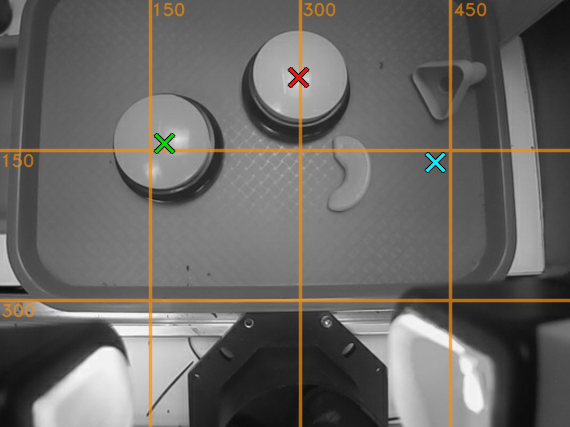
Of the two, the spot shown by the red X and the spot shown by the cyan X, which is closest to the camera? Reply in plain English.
The spot shown by the red X is the nearer one.

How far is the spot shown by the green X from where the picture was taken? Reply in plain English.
Looks like 25.0 centimetres.

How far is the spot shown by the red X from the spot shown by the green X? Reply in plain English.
My estimate is 11.0 centimetres.

